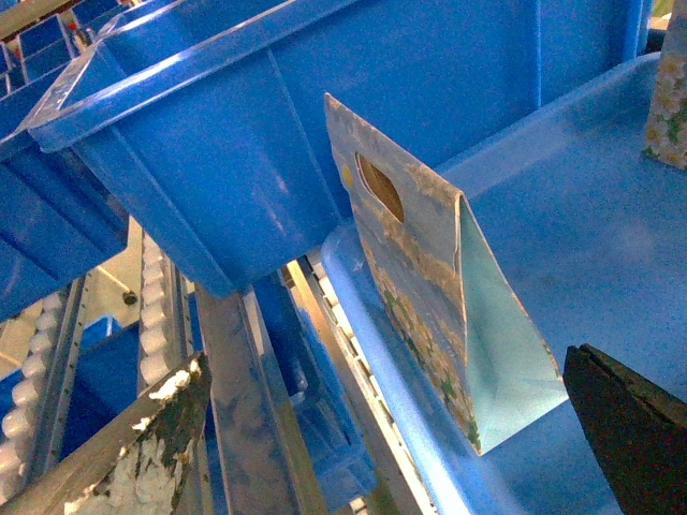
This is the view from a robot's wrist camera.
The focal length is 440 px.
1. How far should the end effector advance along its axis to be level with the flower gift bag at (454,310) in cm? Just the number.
4.8
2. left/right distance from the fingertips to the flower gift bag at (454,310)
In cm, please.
right: 2.6
